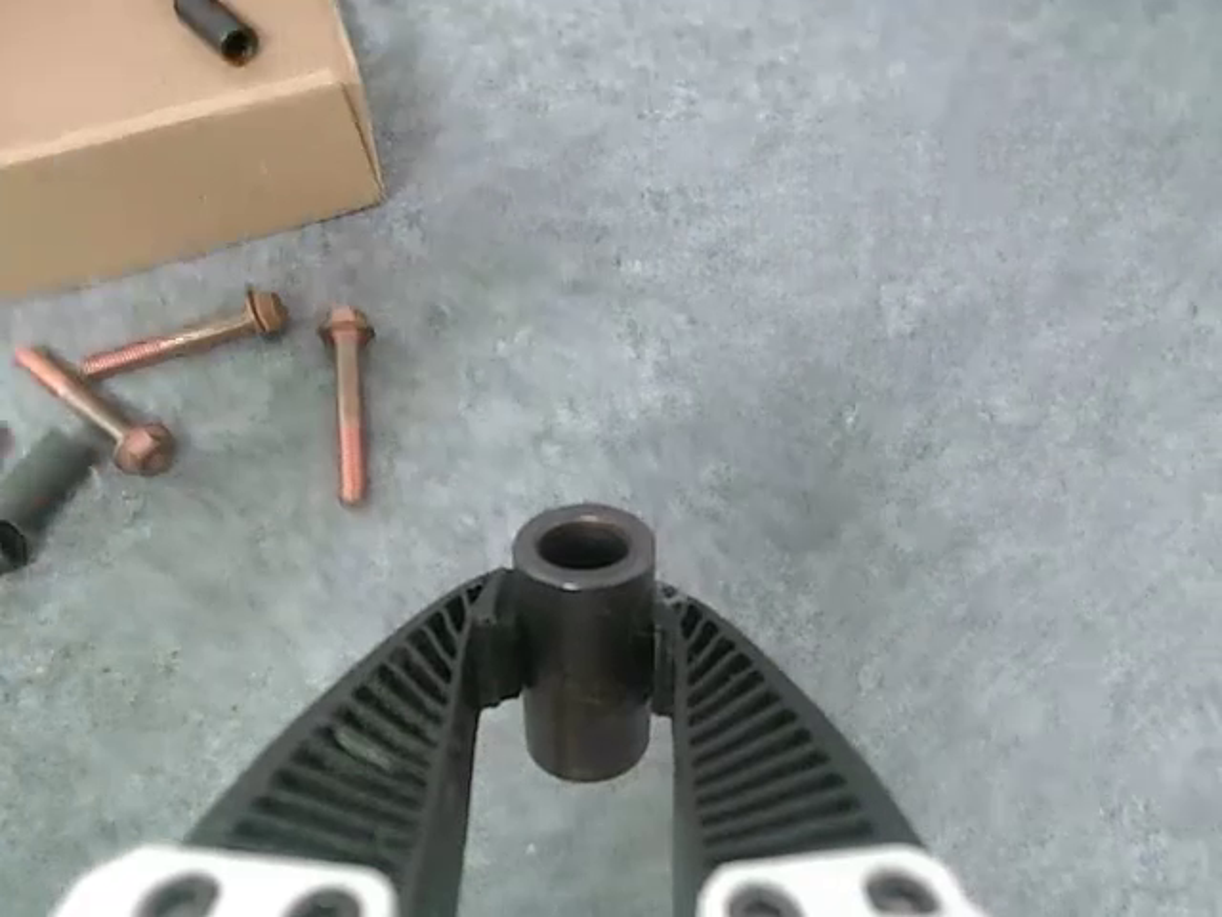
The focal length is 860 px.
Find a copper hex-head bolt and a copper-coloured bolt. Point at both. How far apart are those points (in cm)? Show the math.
Copper hex-head bolt: at (346, 333), depth ≈ 32.0 cm
Copper-coloured bolt: at (264, 316), depth ≈ 31.9 cm
Offset in the image plane ≈ 3.0 cm
Depth offset = 32.0 − 31.9 = 0.1 cm
Total distance = √(offset in the image plane² + depth offset²) = √(3.0² + 0.1²) = 3.0 cm
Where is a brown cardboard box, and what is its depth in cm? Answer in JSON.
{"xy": [149, 151], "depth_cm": 28.9}
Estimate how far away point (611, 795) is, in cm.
28.1
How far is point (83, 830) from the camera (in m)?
0.269
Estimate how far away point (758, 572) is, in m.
0.309
